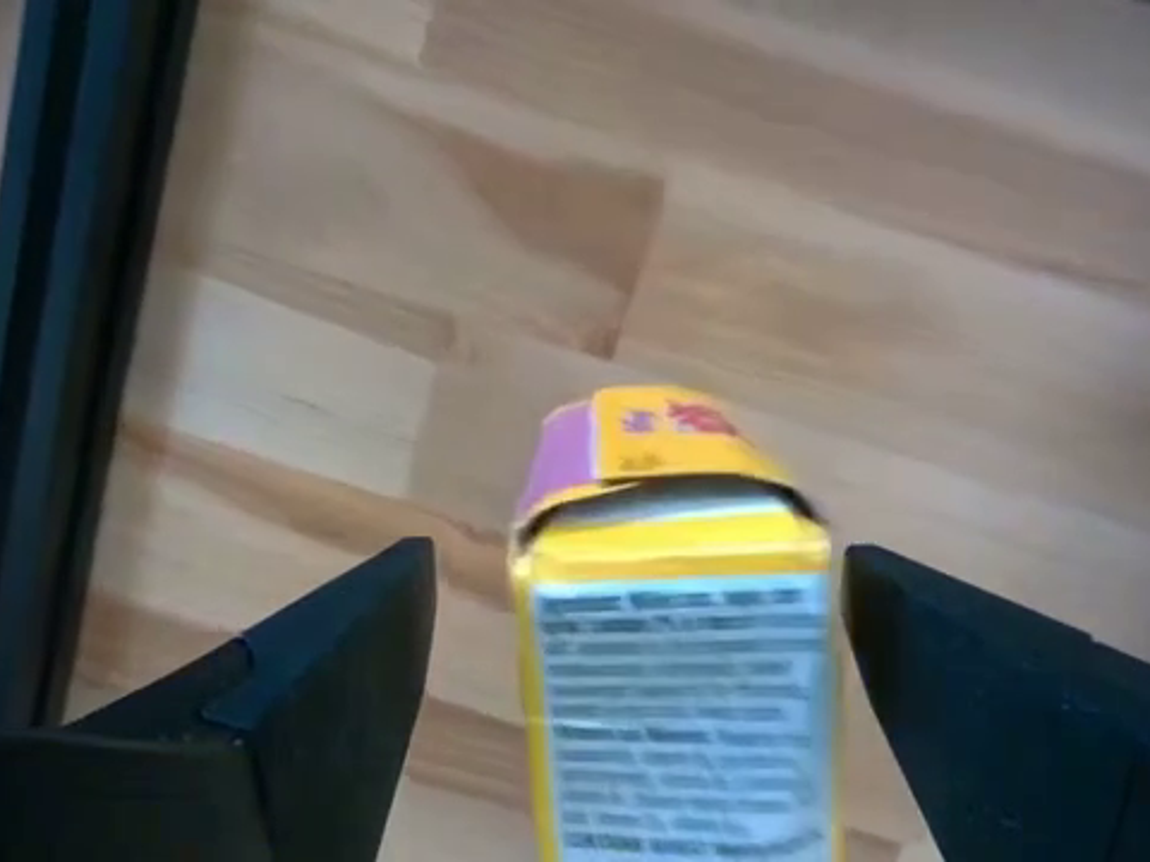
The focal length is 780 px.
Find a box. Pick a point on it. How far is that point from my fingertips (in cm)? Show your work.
Where the fingertips would meet: pixel (642, 574), depth ≈ 11.0 cm
Box: pixel (676, 647), depth ≈ 8.9 cm
Ahead = object depth − fingertip depth = 8.9 − 11.0 = -2.1 cm
Right of the fingertips ≈ 0.2 cm
Down from the fingertips ≈ 0.5 cm
Total distance = √(ahead² + right² + down²) = √((-2.1)² + 0.2² + 0.5²) = 2.2 cm
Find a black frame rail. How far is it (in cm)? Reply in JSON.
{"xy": [10, 362], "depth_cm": 14.4}
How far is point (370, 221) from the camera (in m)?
0.149
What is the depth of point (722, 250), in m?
0.150
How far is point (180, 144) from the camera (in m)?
0.147
